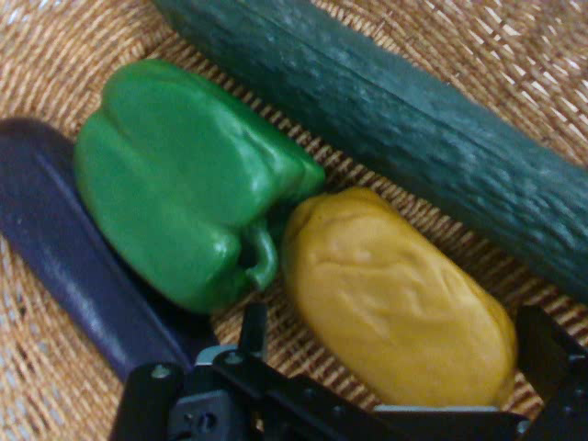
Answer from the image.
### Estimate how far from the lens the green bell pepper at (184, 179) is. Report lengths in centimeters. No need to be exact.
Close to 18 cm.

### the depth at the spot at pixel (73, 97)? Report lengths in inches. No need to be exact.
It's 10 in away.

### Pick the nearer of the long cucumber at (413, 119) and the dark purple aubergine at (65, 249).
The long cucumber, by the look of it.

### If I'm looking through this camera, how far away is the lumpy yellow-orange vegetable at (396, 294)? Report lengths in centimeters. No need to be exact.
About 16 cm.

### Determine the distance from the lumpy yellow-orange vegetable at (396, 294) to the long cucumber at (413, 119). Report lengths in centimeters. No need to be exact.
Straight line: 6 cm.

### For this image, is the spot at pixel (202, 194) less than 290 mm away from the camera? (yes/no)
Yes.

